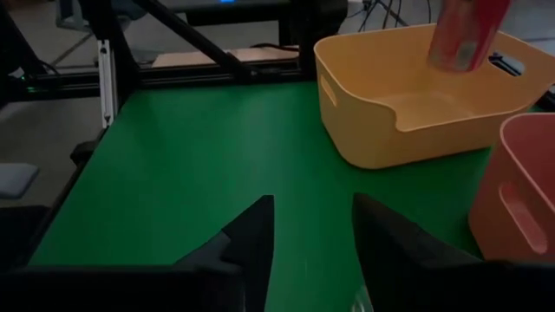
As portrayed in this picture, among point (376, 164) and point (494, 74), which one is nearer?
point (376, 164)

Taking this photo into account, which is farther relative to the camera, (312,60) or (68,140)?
(68,140)

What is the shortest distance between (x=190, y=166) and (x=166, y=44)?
222.2 cm

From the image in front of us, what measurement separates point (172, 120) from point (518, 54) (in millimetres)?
526

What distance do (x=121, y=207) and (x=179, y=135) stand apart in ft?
0.47

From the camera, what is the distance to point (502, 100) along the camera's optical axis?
404 mm

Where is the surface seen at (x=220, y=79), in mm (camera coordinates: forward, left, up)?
(554, 117, 155)

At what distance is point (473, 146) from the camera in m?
0.38

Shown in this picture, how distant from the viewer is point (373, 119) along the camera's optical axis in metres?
0.31

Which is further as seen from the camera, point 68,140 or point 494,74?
point 68,140

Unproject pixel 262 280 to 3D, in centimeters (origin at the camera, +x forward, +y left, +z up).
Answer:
(8.2, 0.5, -3.6)

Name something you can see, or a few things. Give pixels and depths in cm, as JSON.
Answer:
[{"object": "held can", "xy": [463, 35], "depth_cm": 33.6}, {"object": "yellow bin", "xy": [408, 103], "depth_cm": 49.2}]

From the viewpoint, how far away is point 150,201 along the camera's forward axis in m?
0.35

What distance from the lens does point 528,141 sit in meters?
0.28

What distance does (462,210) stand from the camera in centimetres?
32.8

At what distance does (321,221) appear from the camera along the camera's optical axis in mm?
325

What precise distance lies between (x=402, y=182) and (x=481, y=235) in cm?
10.5

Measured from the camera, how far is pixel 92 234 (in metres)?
0.32
